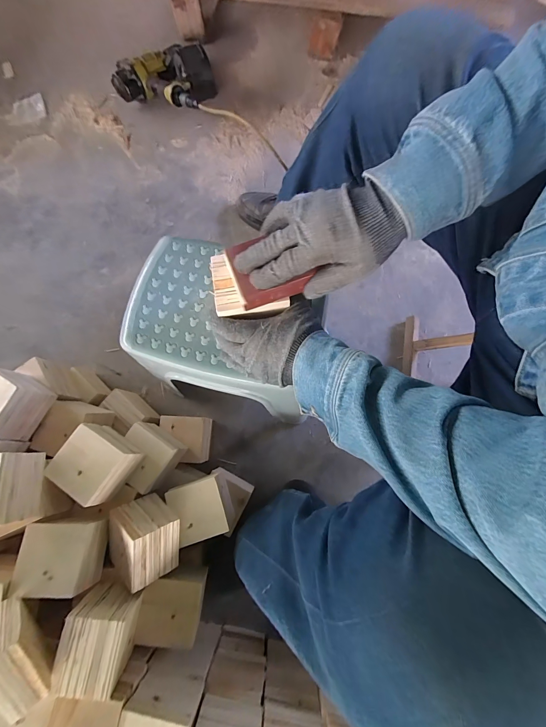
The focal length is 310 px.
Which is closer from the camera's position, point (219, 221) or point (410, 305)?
point (410, 305)

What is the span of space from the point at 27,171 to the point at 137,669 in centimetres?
125.8

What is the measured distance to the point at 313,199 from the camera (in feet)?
1.059

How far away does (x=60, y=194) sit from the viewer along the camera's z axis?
89.5 centimetres

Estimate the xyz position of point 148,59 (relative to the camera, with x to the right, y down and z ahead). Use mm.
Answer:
(-368, -900, 898)

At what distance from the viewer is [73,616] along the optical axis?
43.9 centimetres

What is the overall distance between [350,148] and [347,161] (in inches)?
0.76

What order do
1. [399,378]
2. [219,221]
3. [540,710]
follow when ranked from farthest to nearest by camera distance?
[219,221], [399,378], [540,710]

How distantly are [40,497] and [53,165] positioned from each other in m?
0.959

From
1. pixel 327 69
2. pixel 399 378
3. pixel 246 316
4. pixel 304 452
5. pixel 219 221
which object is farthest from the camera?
pixel 327 69

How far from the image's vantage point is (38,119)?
3.201 feet

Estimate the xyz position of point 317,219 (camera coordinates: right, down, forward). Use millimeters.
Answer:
(45, -142, 299)

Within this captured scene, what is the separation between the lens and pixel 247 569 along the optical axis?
463mm

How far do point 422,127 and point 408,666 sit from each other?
413 millimetres

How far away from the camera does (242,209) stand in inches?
32.05

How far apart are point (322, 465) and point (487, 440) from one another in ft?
1.653

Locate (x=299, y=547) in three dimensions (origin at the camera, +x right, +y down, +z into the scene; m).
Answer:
(0.032, 0.218, 0.368)

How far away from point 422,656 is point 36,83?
63.59 inches

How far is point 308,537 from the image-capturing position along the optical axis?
0.377m

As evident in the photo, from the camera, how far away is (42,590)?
45.5 centimetres

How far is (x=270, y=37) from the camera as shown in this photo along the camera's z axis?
37.32 inches

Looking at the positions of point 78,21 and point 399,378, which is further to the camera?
point 78,21

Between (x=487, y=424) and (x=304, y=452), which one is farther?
(x=304, y=452)
